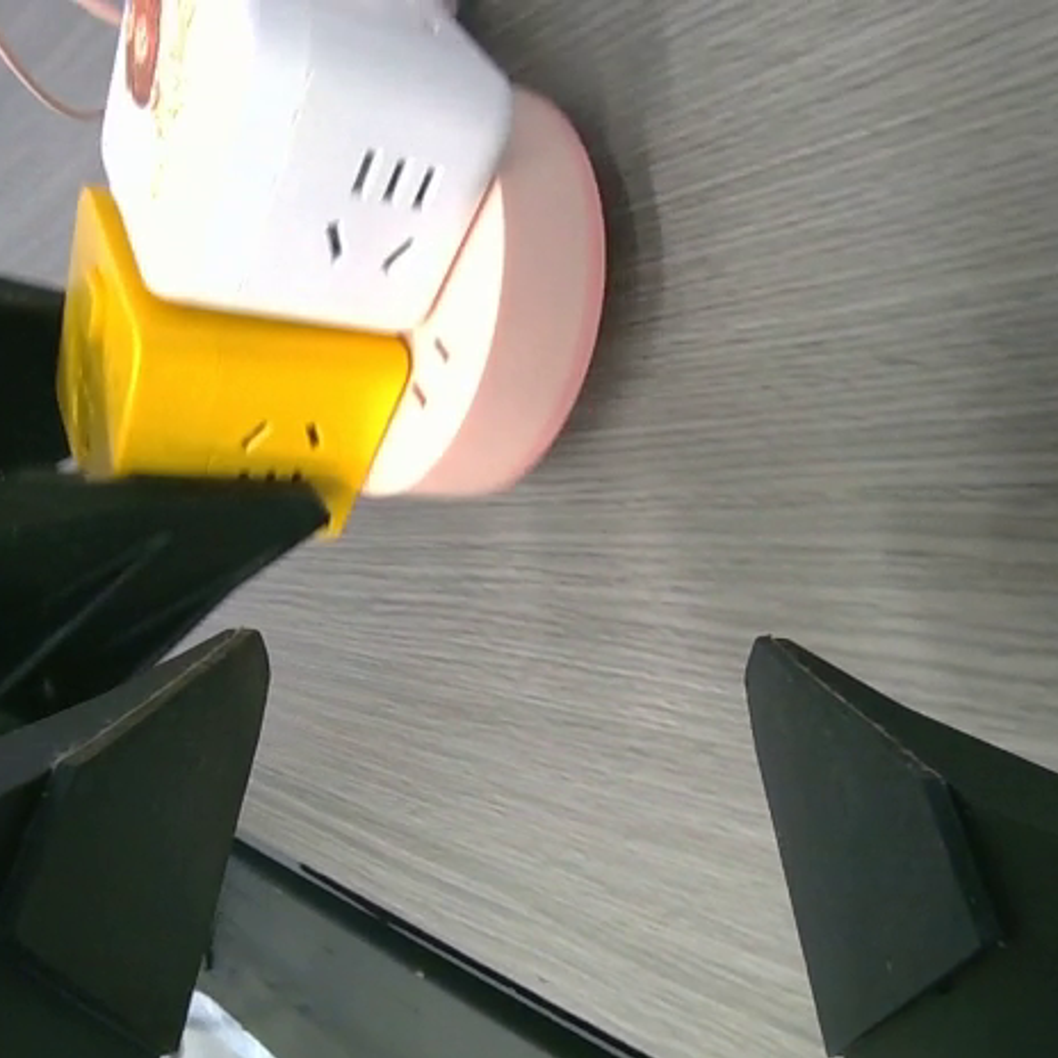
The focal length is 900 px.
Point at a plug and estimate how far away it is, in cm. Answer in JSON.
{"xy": [220, 388], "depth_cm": 17.6}
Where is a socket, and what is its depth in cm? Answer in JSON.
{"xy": [299, 149], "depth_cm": 14.6}
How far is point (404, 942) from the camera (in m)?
0.345
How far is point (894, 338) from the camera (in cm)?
16.8
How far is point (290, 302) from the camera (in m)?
0.169
